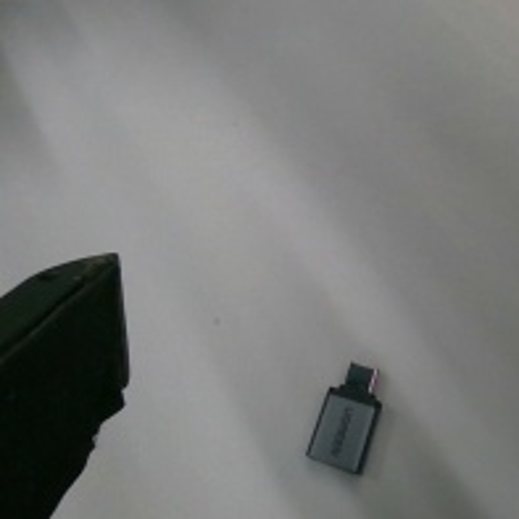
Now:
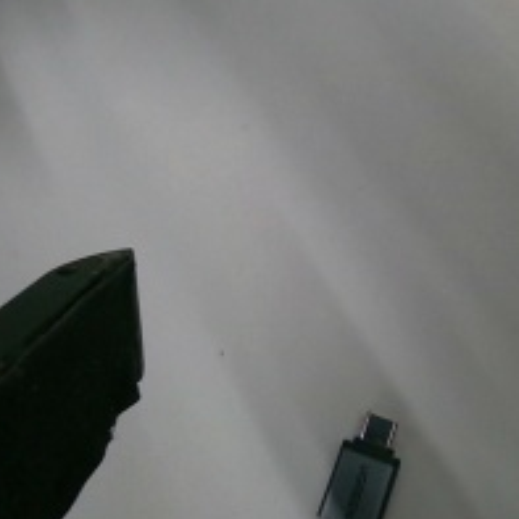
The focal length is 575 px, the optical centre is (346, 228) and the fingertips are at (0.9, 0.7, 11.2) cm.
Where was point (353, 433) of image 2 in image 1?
[338, 381]
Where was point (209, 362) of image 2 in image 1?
[203, 328]
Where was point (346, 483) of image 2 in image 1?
[332, 423]
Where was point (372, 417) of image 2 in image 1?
[354, 366]
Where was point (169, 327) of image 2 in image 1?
[167, 301]
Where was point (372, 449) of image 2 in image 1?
[355, 393]
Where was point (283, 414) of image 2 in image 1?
[273, 370]
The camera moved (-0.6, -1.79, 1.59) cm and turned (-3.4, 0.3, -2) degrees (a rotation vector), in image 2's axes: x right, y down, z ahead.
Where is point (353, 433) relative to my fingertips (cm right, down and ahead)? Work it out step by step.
In image 1: (338, 381)
Lens distortion: small
With the camera's turn undone = (338, 381) rotated by (3.4, -0.3, 2) degrees = (330, 345)
Parallax in y = 345 - 433 = -88 px
Pixels from centre = 345 - 228 = 117 px
Depth = (focal length * move down - pixels from centre * move ahead) / parallax = (575 * (-1.79) - 117 * 1.59) / (-88) = (-1029.25 - 186.03) / (-88) = -1215.28 / (-88) = 13.8 cm
Right of the camera = (x - centre x) * depth / focal length = (353 - 346) * 13.8 / 575 = 0.2 cm
Down from the camera = (y - centre y) * depth / focal length = (433 - 228) * 13.8 / 575 = 4.9 cm
From the fingertips = (right, down, depth) - fingertips = (0.2, 4.9, 13.8) - (0.9, 0.7, 11.2) = (-0.7, 4.2, 2.6) cm
If I closed now, would that point be between the fingertips? no
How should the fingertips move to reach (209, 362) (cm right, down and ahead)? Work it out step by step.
In image 1: (203, 328)
Lens distortion: small
With the camera's turn undone = (203, 328) rotated by (3.4, -0.3, 2) degrees = (198, 288)
Parallax in y = 288 - 362 = -74 px
Pixels from centre = 288 - 228 = 60 px
Depth = (focal length * move down - pixels from centre * move ahead) / parallax = (575 * (-1.79) - 60 * 1.59) / (-74) = (-1029.25 - 95.4) / (-74) = -1124.65 / (-74) = 15.2 cm
Right of the camera = (x - centre x) * depth / focal length = (209 - 346) * 15.2 / 575 = -3.6 cm
Down from the camera = (y - centre y) * depth / focal length = (362 - 228) * 15.2 / 575 = 3.5 cm
From the fingertips = (right, down, depth) - fingertips = (-3.6, 3.5, 15.2) - (0.9, 0.7, 11.2) = (-4.5, 2.8, 4.0) cm
If I closed now, would that point be between the fingertips? no
